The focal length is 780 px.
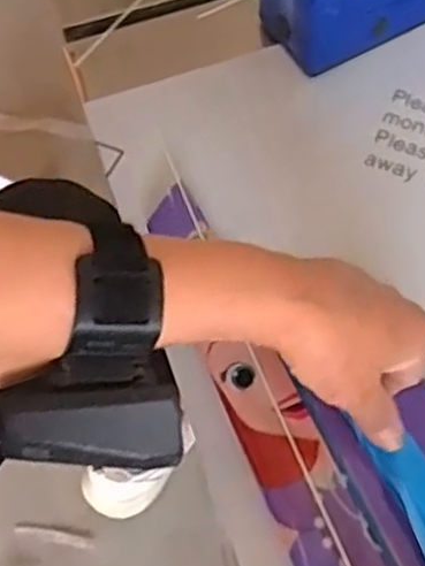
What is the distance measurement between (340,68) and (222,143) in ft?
0.33

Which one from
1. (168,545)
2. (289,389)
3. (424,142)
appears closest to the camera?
(289,389)

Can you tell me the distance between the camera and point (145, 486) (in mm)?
818

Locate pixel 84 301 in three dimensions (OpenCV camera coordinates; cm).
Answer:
(-4.9, 0.7, 31.0)

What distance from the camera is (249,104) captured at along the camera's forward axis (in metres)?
0.53

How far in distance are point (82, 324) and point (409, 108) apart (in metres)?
0.30

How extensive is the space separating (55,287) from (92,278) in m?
0.01

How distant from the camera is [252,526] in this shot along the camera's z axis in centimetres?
41.1

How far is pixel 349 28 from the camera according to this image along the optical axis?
50.8cm

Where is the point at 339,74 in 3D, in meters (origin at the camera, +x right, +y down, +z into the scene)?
(0.088, -0.145, 0.529)

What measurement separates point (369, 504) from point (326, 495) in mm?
23

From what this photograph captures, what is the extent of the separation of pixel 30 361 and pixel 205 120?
0.25 m

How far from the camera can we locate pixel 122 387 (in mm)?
324

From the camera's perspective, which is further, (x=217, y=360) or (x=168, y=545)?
(x=168, y=545)

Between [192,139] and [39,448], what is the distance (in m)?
0.26

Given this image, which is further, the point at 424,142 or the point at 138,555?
the point at 138,555

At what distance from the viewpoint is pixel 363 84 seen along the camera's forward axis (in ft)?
1.72

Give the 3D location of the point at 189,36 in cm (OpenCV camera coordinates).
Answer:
(-1.7, -18.0, 56.3)

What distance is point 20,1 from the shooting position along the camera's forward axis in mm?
1236

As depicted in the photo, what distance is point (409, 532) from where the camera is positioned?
41.0cm

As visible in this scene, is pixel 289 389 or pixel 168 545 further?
pixel 168 545

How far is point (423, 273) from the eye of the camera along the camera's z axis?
47.0cm

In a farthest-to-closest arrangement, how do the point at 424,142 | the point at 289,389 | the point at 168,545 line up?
1. the point at 168,545
2. the point at 424,142
3. the point at 289,389
